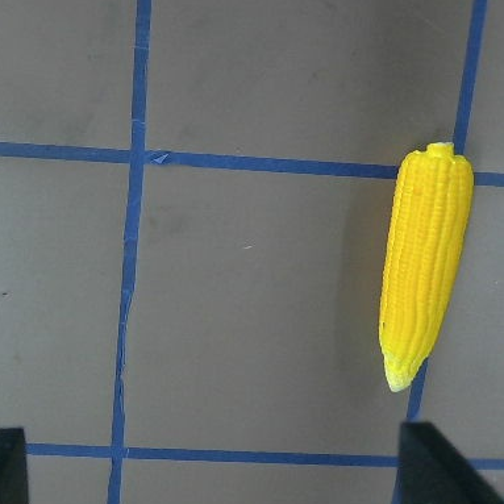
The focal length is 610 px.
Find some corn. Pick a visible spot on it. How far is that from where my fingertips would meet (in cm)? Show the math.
Where the fingertips would meet: at (208, 439), depth ≈ 16.0 cm
Corn: at (433, 190), depth ≈ 41.2 cm
Forward = object depth - fingertip depth = 41.2 - 16.0 = 25.2 cm
Right of the fingertips ≈ 17.1 cm
Down from the fingertips ≈ -7.7 cm
Straight-line distance = sqrt(forward^2 + right^2 + down^2) = sqrt(25.2^2 + 17.1^2 + (-7.7)^2) = 31.4 cm
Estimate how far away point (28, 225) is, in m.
0.45
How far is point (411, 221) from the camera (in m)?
0.42
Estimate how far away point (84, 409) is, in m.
0.48
